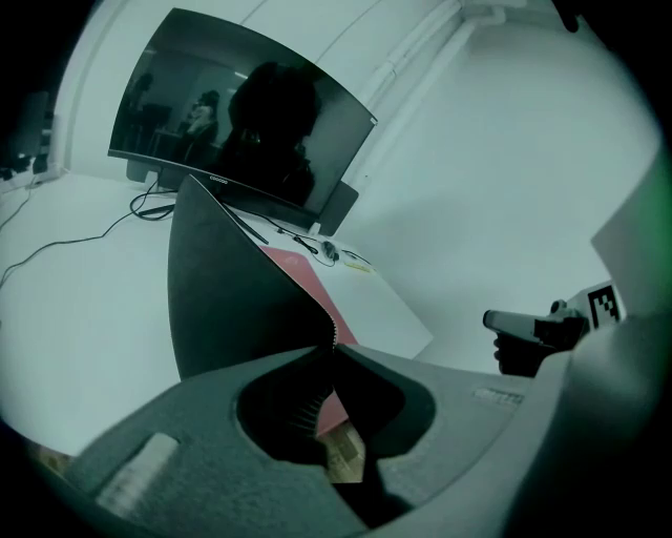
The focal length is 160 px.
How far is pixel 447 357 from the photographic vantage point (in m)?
0.569

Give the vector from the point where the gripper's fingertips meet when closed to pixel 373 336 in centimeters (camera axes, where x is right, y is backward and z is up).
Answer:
(8.5, -24.6, -11.6)

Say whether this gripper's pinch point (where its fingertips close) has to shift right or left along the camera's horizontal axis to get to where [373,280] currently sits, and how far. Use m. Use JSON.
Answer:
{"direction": "right", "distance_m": 0.156}

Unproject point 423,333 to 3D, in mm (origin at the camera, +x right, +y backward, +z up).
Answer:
(327, -511, -248)

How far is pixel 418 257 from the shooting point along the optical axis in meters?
0.719

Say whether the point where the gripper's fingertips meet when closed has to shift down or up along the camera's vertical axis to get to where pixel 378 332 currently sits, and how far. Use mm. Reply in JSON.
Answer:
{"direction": "down", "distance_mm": 116}

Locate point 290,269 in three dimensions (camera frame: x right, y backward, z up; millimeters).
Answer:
(-111, -389, -8)

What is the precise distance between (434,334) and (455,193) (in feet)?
2.196

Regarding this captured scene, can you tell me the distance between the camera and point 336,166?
1.387 feet

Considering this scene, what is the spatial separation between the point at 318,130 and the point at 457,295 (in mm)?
788

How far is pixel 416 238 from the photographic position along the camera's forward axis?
0.733 metres

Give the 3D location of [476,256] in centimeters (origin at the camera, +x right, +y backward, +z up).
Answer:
(60.1, -54.0, 4.0)

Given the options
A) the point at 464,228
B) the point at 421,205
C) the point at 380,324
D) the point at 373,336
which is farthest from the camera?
the point at 421,205

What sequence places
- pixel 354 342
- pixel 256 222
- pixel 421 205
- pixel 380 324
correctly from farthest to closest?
pixel 421 205, pixel 256 222, pixel 380 324, pixel 354 342

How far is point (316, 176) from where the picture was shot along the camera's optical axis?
0.417 meters

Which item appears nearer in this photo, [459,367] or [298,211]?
[298,211]

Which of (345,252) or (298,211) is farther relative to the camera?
(345,252)

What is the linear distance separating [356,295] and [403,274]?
40.9 centimetres

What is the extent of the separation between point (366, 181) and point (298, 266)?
1.727ft

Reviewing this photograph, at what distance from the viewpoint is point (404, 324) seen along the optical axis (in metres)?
0.492

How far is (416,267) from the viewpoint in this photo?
2.372 ft

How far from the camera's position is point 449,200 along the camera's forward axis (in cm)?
62.4

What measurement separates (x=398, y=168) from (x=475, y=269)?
0.654 m

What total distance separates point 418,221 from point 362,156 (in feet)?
1.368

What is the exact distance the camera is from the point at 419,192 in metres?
0.725

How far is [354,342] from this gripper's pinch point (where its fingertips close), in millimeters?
223

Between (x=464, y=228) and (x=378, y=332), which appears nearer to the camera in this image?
(x=378, y=332)
